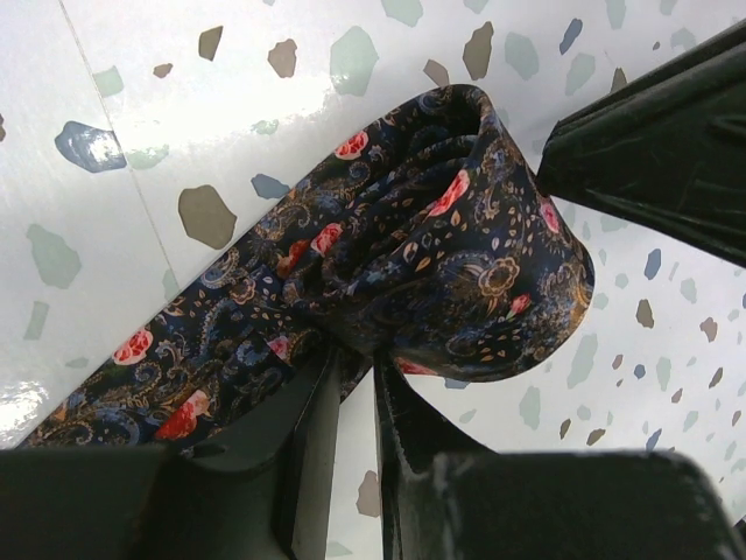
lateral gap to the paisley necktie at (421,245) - 1.7 cm right
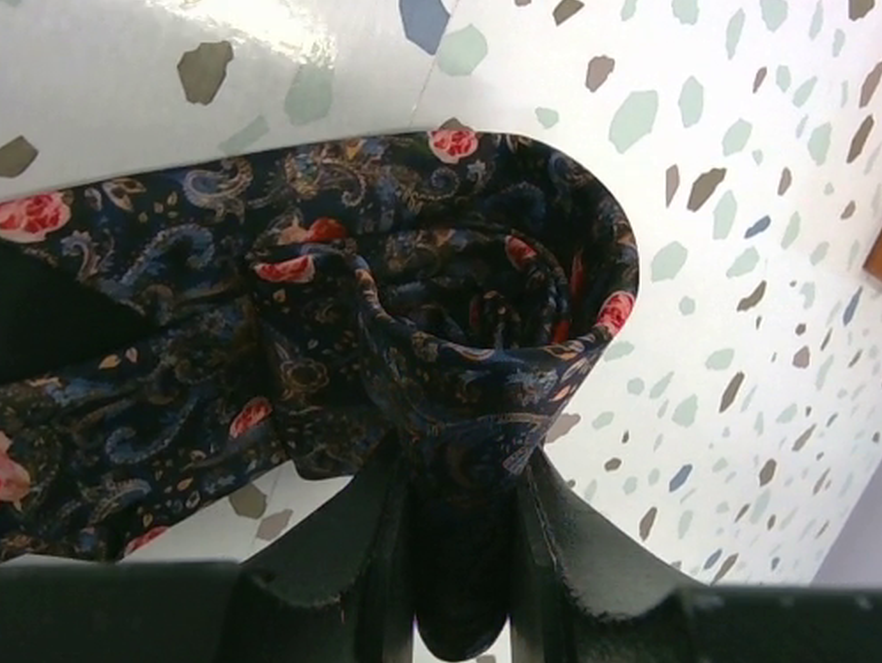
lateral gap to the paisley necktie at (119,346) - 6.5 cm left
